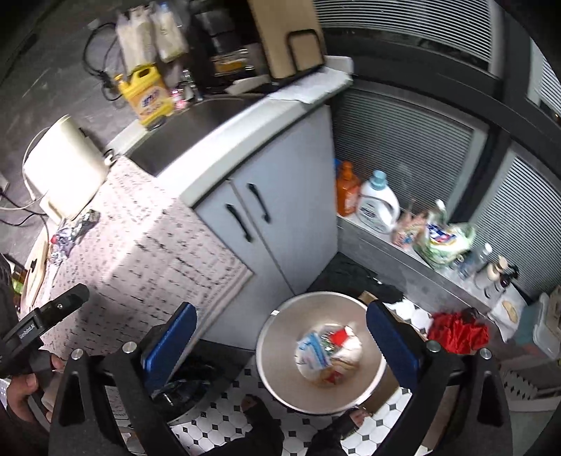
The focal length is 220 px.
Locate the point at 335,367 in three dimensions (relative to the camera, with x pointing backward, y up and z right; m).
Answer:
(-0.500, -0.344, 0.150)

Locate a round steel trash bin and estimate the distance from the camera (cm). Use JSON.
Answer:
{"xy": [281, 336], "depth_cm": 44.7}

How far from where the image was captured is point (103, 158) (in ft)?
1.479

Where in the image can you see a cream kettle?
[62,165]

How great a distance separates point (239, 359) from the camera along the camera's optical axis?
860mm

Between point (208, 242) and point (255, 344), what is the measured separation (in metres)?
0.701

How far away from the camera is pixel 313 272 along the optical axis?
38.40 inches

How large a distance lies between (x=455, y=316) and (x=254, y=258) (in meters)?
0.880

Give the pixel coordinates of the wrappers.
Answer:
(70, 235)

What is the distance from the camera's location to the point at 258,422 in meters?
0.756

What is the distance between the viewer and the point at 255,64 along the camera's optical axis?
1.306 feet

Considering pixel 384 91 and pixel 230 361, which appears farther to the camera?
pixel 230 361

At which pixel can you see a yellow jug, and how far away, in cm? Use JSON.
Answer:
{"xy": [147, 94], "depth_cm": 49.6}

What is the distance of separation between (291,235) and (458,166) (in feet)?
1.840

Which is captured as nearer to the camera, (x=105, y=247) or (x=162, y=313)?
(x=105, y=247)

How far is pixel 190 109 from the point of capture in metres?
0.567

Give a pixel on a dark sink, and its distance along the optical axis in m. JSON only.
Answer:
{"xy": [189, 129], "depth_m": 0.594}

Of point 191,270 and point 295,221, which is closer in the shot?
point 191,270

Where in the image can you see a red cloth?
(456,333)

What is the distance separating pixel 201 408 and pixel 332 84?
1419 mm

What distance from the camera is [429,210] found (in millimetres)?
581

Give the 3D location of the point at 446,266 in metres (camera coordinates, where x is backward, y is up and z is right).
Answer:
(-0.628, -0.097, 0.621)

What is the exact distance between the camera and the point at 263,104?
0.399 m
